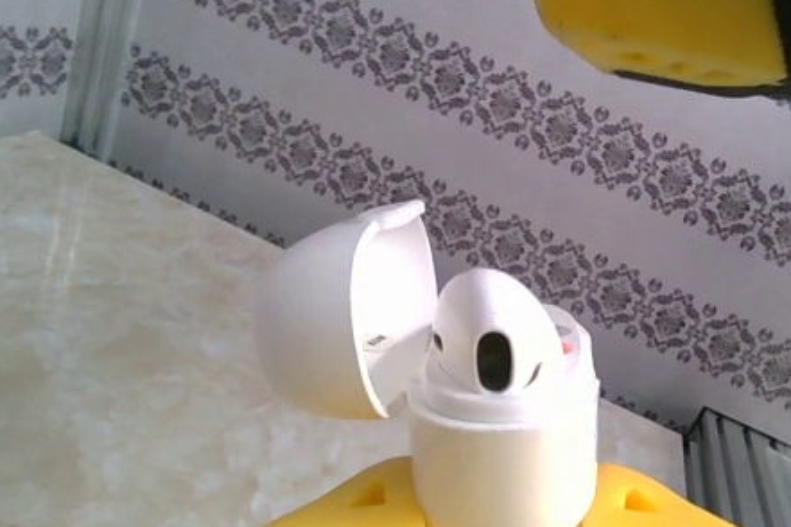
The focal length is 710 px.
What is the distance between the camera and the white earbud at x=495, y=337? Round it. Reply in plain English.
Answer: Its depth is about 7 cm.
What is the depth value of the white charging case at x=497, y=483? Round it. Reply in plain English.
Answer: The camera is 7 cm from the white charging case at x=497, y=483.
